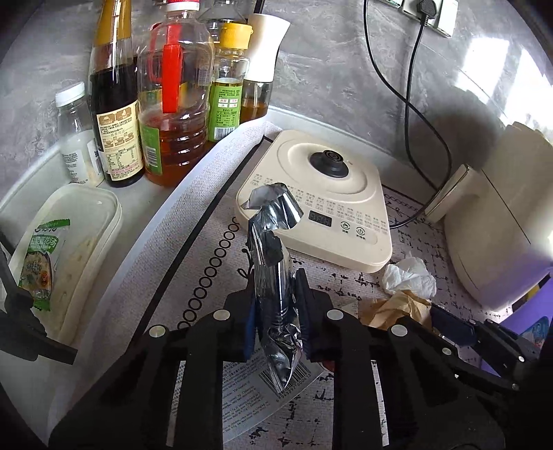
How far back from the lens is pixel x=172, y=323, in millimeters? 136 millimeters.
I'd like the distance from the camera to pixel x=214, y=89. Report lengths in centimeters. 21.4 centimeters.
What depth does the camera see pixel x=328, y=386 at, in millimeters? 127 millimeters.
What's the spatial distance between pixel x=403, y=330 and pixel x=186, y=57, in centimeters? 23.7 centimeters.
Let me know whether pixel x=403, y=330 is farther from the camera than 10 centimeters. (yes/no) No.
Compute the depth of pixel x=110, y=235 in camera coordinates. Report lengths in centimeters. 15.4 centimeters.
